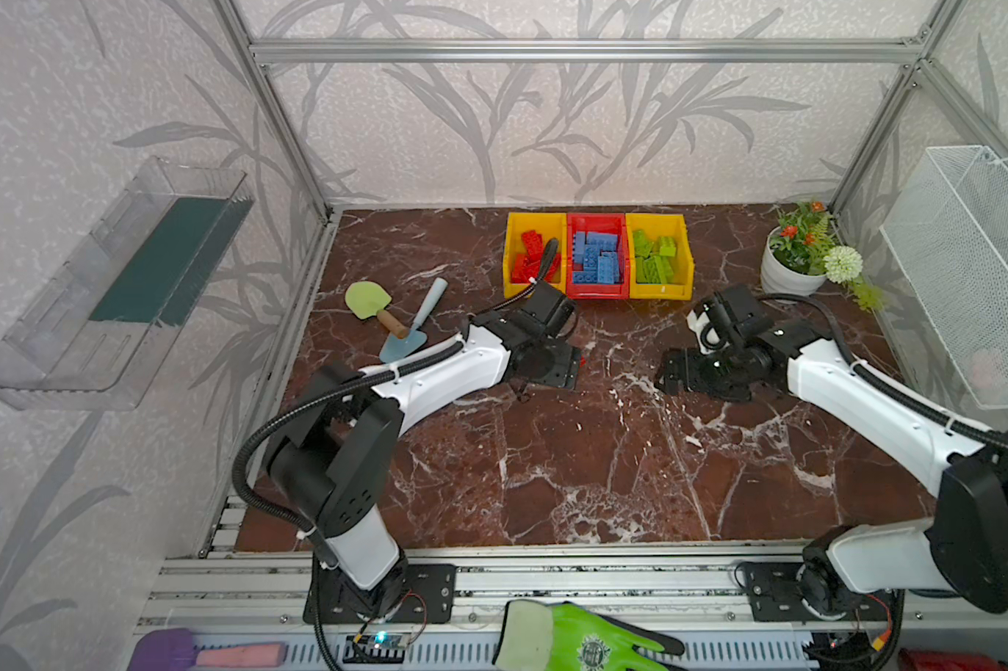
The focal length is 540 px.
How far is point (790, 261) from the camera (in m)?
1.02
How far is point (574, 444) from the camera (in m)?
0.89
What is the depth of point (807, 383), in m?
0.58
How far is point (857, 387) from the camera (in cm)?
53.1
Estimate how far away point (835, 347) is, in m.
0.58
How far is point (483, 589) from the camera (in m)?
0.77
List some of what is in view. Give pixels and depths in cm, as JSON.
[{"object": "blue lego", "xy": [596, 252], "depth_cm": 111.2}, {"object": "white potted flower plant", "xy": [803, 252], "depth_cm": 96.3}, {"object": "green toy spade", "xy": [365, 299], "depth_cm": 107.4}, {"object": "teal toy trowel", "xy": [437, 288], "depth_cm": 106.0}]
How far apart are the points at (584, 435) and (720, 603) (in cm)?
29.7
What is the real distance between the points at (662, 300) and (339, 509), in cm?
74.0
